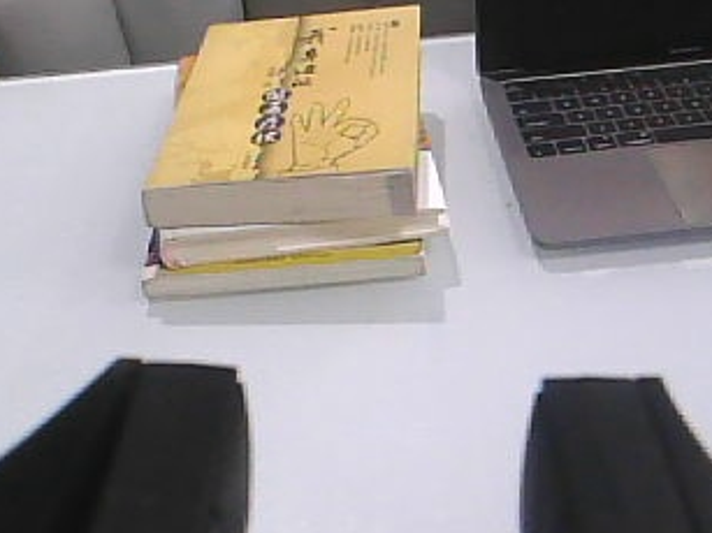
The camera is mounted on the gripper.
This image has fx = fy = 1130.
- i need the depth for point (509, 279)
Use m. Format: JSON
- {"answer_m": 0.612}
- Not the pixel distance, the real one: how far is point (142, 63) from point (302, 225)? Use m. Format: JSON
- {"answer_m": 0.545}
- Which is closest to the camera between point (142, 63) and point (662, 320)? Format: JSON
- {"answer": "point (662, 320)"}
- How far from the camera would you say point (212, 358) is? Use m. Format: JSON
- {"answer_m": 0.584}
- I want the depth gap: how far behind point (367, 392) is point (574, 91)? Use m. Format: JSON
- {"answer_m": 0.207}
